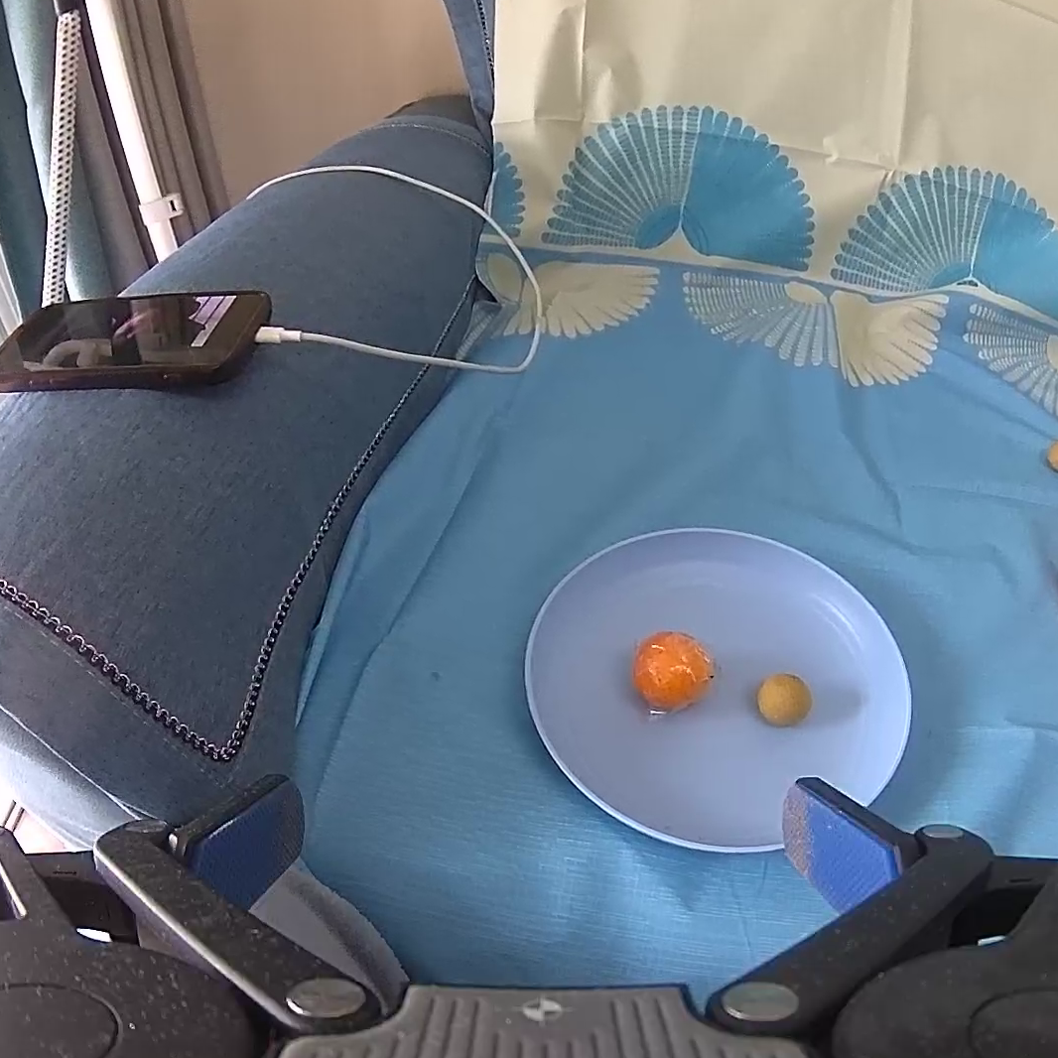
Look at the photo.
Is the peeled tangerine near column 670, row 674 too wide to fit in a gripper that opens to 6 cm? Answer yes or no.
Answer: no
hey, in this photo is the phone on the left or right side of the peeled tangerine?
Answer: left
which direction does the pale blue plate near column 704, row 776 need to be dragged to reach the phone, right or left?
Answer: left
